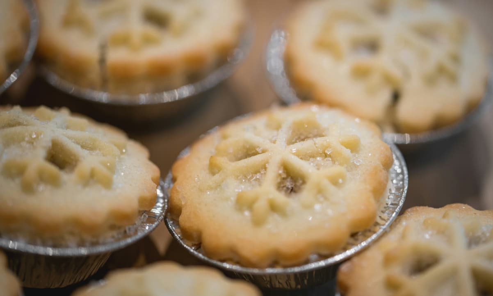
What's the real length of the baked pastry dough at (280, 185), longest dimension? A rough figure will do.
About 6 centimetres.

